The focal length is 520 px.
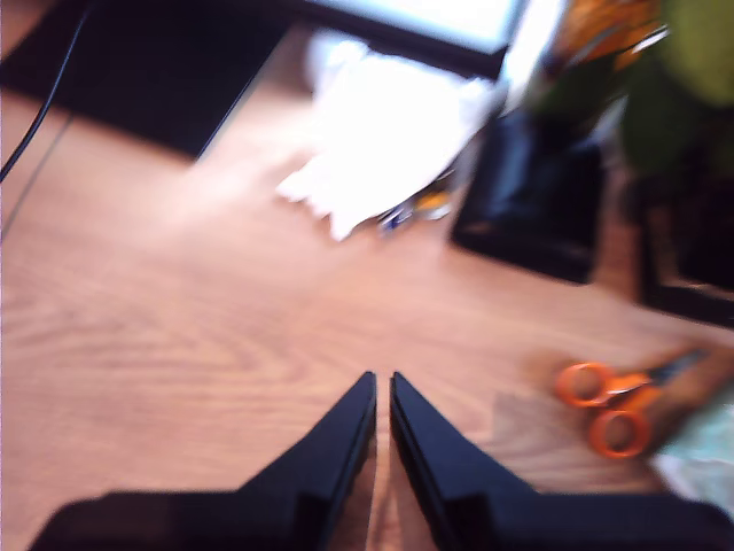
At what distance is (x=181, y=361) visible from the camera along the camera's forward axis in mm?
302

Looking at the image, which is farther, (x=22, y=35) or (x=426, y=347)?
(x=22, y=35)

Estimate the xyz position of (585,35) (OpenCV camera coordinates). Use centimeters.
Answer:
(12.0, -13.7, 29.9)

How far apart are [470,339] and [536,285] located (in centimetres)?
5.8

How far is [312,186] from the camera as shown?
13.74 inches

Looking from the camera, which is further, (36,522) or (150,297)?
(150,297)

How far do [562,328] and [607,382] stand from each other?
0.129ft

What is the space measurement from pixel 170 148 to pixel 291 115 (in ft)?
0.293

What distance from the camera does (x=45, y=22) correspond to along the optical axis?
0.413m

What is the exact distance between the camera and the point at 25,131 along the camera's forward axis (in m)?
0.375

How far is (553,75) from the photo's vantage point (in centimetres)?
33.1

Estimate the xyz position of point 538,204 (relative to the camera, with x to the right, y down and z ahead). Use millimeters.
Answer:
(103, -44, 328)

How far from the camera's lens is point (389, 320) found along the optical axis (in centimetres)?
31.7

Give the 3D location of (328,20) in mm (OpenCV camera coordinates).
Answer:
(-23, -130, 267)

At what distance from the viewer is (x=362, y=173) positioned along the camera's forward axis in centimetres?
33.3

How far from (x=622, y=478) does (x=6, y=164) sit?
42.9 centimetres

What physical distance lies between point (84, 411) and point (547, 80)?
34.1 cm

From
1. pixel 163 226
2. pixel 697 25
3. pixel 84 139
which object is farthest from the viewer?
pixel 84 139

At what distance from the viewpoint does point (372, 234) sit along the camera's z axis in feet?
1.128

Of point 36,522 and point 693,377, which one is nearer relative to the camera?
point 36,522

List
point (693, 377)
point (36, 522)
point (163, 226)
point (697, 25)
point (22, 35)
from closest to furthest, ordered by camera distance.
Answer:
point (697, 25)
point (36, 522)
point (693, 377)
point (163, 226)
point (22, 35)

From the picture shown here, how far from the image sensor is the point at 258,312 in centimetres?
31.7

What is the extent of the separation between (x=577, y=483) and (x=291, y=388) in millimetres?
162
